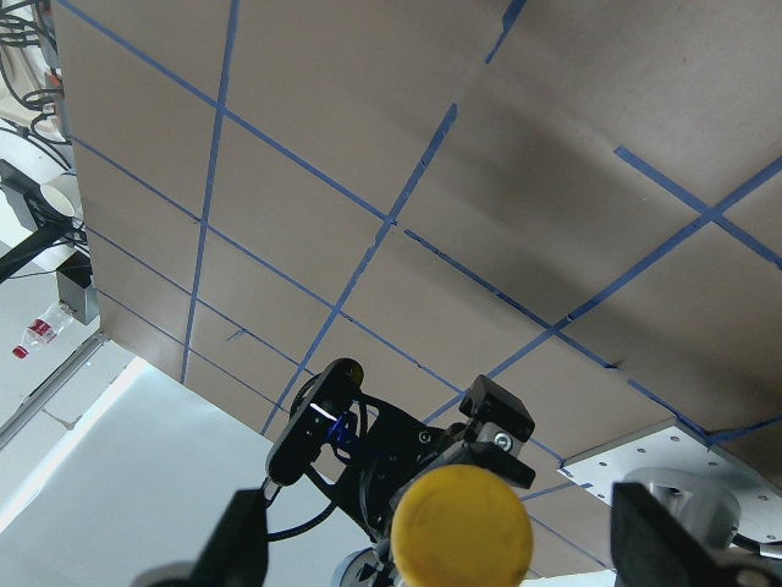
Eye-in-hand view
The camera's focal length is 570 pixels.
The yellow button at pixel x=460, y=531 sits 13 mm from the gripper's fingertips.
